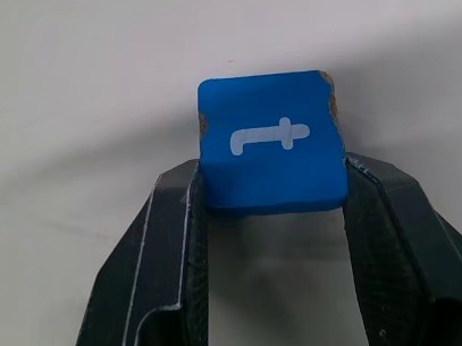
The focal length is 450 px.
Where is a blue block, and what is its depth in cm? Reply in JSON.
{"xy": [273, 148], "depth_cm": 9.5}
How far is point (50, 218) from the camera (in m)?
0.108
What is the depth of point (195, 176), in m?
0.087
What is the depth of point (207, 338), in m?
0.078
